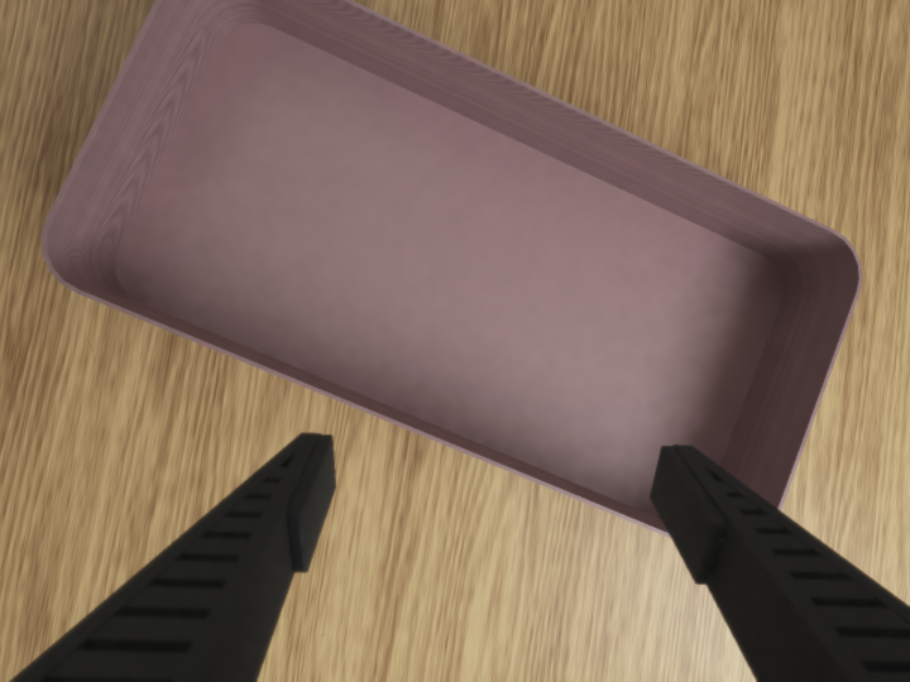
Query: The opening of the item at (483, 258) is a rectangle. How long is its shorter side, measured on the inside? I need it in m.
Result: Roughly 0.153 m.
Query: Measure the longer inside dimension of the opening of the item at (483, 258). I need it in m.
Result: Roughly 0.325 m.
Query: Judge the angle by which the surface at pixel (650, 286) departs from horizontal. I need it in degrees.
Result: Roughly 0°.
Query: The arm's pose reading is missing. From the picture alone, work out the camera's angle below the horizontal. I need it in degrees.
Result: Roughly 84°.
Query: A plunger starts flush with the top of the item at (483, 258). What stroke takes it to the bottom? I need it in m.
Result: Roughly 0.047 m.
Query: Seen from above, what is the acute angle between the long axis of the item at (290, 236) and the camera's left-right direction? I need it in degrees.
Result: Roughly 23°.
